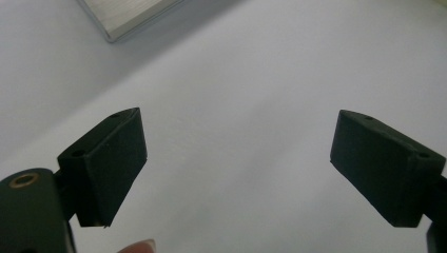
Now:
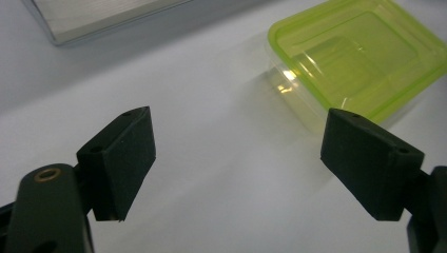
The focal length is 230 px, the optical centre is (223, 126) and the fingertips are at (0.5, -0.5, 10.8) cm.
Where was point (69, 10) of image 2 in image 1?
[116, 7]
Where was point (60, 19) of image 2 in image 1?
[111, 17]
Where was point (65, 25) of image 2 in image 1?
[116, 22]
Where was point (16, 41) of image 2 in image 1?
[80, 45]
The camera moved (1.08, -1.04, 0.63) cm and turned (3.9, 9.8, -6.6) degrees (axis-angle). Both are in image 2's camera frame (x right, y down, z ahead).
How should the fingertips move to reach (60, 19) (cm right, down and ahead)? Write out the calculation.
Same point in image 1: (111, 17)
Lens distortion: small
Corrected for the turn = (111, 17) rotated by (-3.9, -9.8, 6.6) degrees = (76, 11)
Disparity in x = 76 − 60 = 16 px
Pixels from centre = 76 − 223 = -147 px
Depth = (focal length × move right − pixels from centre × move ahead) ÷ disparity = (230 × 1.08 − (-147) × 0.63) ÷ 16 = (248.4 − (-92.61)) ÷ 16 = 341.01 ÷ 16 = 21.3 cm
Right of the camera ≈ -15.3 cm
Down from the camera ≈ -10.1 cm
Offset = (right, down, depth) − fingertips = (-15.3, -10.1, 21.3) − (0.5, -0.5, 10.8) = (-15.8, -9.6, 10.5) cm
Between the fingers? no
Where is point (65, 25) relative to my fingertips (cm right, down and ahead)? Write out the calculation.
Same point in image 1: (116, 22)
Lens distortion: small
Corrected for the turn = (116, 22) rotated by (-3.9, -9.8, 6.6) degrees = (81, 17)
Disparity in x = 81 − 65 = 16 px
Pixels from centre = 81 − 223 = -142 px
Depth = (focal length × move right − pixels from centre × move ahead) ÷ disparity = (230 × 1.08 − (-142) × 0.63) ÷ 16 = (248.4 − (-89.46)) ÷ 16 = 337.86 ÷ 16 = 21.1 cm
Right of the camera ≈ -14.7 cm
Down from the camera ≈ -9.4 cm
Offset = (right, down, depth) − fingertips = (-14.7, -9.4, 21.1) − (0.5, -0.5, 10.8) = (-15.2, -8.9, 10.3) cm
Between the fingers? no
